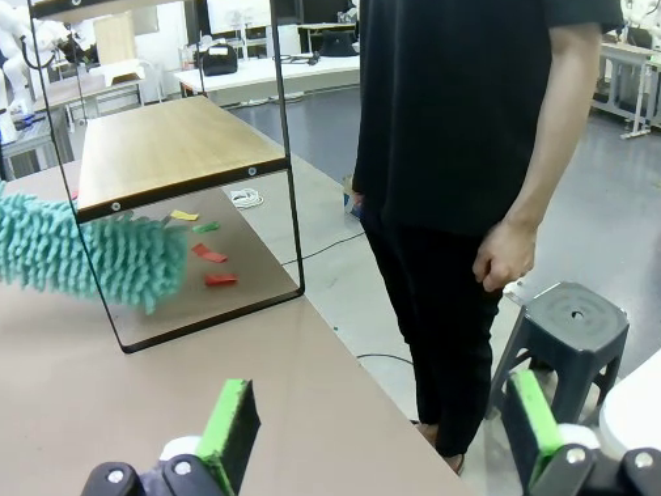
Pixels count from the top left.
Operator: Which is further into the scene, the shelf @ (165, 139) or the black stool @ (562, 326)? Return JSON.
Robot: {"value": "black stool"}
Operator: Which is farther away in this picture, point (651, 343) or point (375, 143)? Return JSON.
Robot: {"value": "point (651, 343)"}
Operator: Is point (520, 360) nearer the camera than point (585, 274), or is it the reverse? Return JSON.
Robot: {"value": "point (520, 360)"}
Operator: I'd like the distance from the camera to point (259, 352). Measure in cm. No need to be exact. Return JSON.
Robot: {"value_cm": 45}
